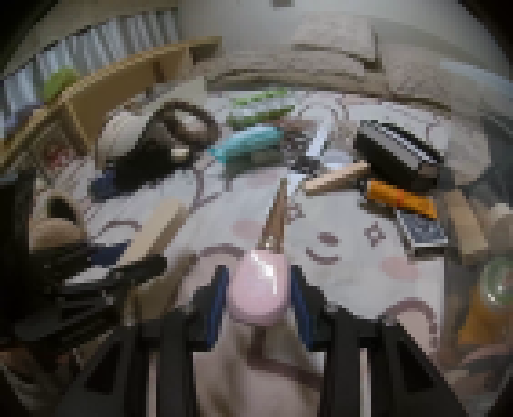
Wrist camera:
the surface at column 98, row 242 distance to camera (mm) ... 231
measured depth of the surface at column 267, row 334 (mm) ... 140
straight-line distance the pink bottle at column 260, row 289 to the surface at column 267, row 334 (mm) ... 82
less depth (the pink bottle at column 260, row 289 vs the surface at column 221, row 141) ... pink bottle at column 260, row 289
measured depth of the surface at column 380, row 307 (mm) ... 135
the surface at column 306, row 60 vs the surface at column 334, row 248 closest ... surface at column 334, row 248
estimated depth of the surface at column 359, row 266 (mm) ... 168
